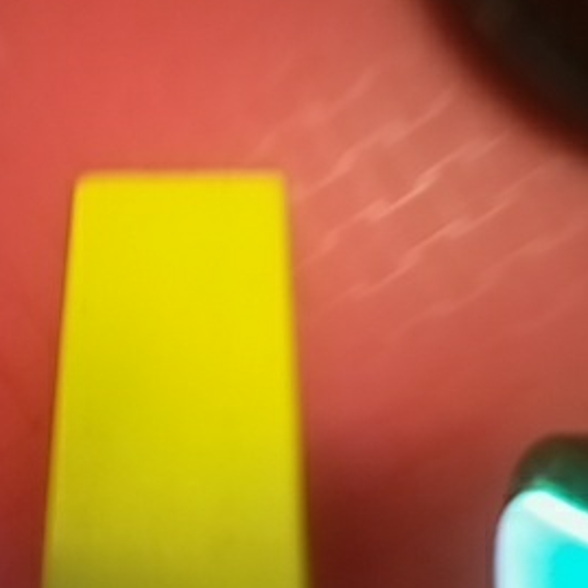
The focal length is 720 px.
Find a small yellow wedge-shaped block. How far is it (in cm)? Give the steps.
Location: (175, 501)
Opposite edges: (55, 416), (298, 416)
Size in pixels = 298 − 55 = 243 px
Actual size ≈ 2.9 cm
Depth = focal length × actual size / size in pixels = 720 × 2.9 / 243 = 8.6 cm
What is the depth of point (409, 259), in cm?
10.4
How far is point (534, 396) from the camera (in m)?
0.103
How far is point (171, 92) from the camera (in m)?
0.105
